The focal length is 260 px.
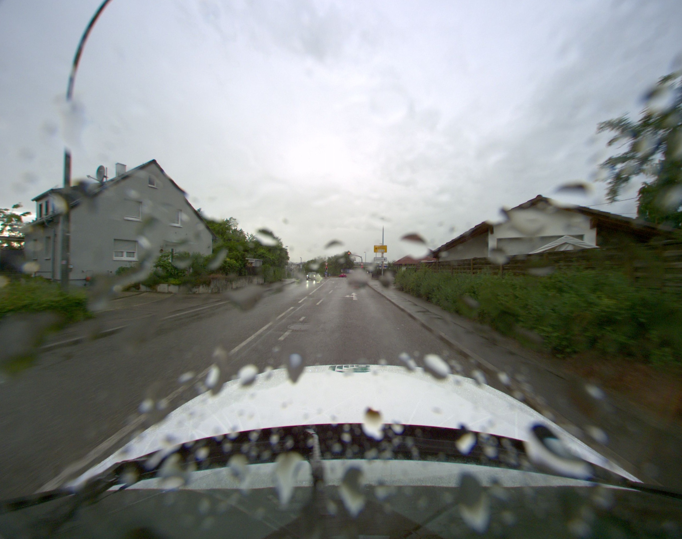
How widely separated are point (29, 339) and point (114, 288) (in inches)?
399

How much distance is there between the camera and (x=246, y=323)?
7.39 meters

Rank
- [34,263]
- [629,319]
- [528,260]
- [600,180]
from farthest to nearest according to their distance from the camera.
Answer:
[34,263] > [528,260] > [600,180] > [629,319]

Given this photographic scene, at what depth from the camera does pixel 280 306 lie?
10711mm

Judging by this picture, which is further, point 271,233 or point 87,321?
point 271,233

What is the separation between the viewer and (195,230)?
20193 millimetres

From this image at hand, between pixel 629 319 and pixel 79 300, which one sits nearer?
pixel 629 319

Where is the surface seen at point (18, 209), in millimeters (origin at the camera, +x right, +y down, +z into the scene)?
(-28106, -4988, 21910)

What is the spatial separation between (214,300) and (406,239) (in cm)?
2342

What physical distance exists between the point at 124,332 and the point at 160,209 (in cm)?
1506

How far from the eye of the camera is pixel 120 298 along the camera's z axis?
37.9ft

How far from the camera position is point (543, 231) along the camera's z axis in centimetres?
1191

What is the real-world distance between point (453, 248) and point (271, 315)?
38.0ft

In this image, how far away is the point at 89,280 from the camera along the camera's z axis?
13249 mm

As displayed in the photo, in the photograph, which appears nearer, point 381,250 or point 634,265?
point 634,265

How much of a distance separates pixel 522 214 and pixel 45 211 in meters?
28.8

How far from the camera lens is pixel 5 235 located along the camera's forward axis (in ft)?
70.4

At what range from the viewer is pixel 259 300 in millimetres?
13245

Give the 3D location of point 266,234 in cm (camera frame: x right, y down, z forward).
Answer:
(-1526, -629, 4933)

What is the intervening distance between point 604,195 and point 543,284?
1.98 meters

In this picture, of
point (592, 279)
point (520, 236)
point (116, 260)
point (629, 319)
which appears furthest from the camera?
point (116, 260)

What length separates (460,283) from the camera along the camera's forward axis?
8.62m

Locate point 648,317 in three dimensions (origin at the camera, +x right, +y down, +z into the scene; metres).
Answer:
(3.98, 0.64, 3.36)
